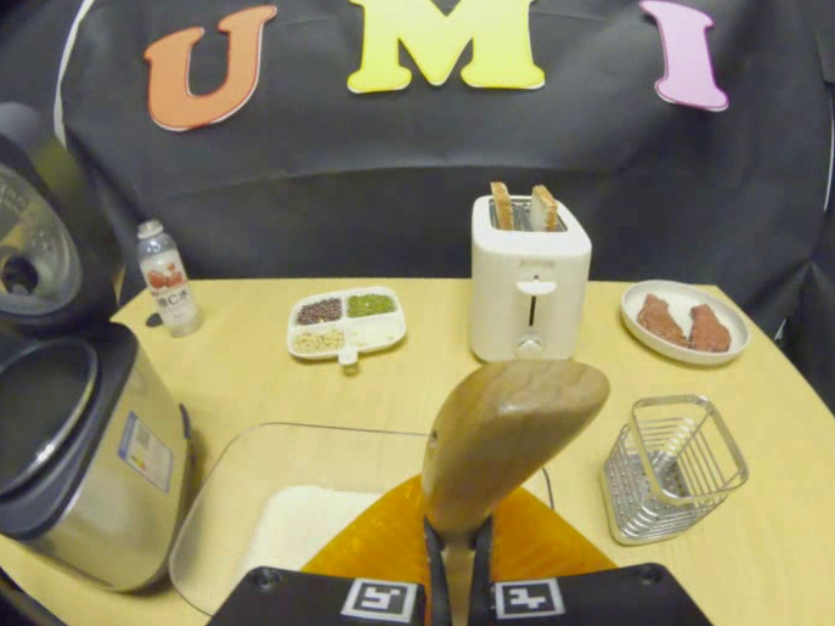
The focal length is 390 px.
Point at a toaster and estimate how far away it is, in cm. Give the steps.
Position in the image: (526, 263)
Edge pixels: (471, 278), (586, 281)
Size in pixels = √((586 - 471)² + (281 - 278)²) = 115 px
Actual size ≈ 12.0 cm
Depth = focal length · actual size / size in pixels = 390 · 12.0 / 115 = 40.7 cm
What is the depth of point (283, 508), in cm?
27.6
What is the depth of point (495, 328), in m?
0.422
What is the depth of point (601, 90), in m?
0.566
